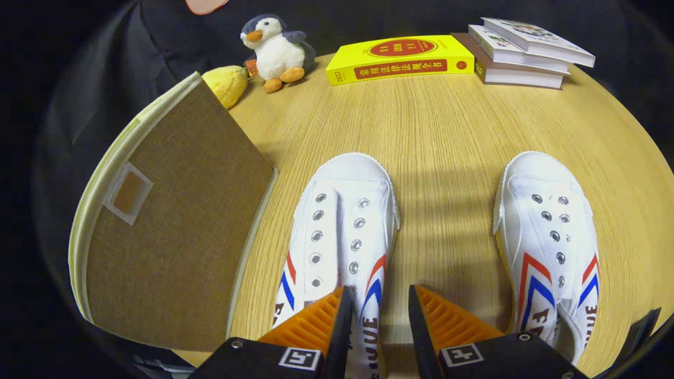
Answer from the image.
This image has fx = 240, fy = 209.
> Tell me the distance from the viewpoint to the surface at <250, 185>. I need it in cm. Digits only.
25.6
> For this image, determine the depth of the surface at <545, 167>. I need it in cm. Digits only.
13.5
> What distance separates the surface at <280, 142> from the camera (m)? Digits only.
0.336
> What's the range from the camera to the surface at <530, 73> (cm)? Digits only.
23.6
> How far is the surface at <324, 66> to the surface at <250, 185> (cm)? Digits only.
41.4
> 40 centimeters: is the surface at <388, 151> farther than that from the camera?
No
